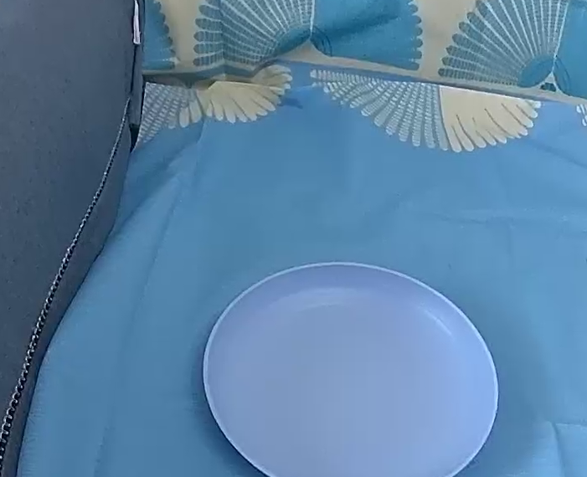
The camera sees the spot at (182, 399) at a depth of 15.3 inches.
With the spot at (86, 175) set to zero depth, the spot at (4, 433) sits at -6.8 inches.
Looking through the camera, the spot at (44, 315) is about 15.9 inches away.
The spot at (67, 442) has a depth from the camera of 13.3 inches.
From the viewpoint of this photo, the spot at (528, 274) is 19.8 inches away.
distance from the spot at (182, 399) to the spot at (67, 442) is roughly 3.2 inches
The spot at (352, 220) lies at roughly 21.3 inches from the camera.
